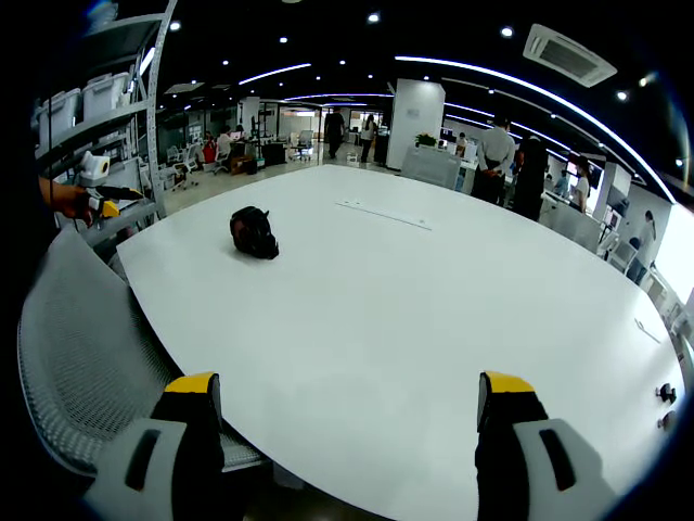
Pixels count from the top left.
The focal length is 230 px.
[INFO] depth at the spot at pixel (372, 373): 0.23 m.
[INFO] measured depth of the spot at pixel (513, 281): 0.40 m.
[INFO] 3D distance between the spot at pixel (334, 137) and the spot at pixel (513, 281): 5.70 m.
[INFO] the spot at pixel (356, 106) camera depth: 5.14 m.
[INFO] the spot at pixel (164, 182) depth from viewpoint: 3.18 m.
